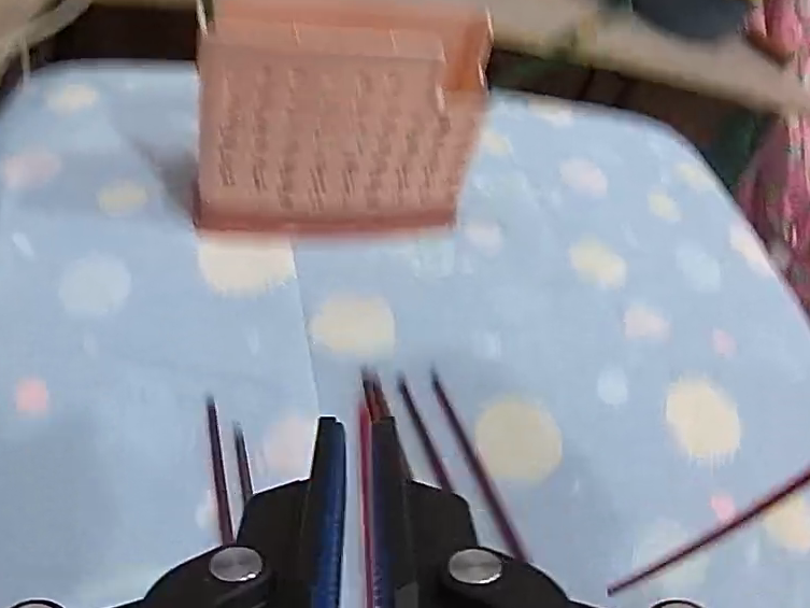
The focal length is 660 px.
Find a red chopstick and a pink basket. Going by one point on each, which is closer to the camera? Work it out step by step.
Red chopstick: pixel (484, 484), depth ~ 33.4 cm
Pink basket: pixel (341, 110), depth ~ 38.5 cm
Comparison: 33.4 < 38.5
Closer: red chopstick
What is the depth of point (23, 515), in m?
0.275
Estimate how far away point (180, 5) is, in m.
0.644
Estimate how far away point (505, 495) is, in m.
0.332
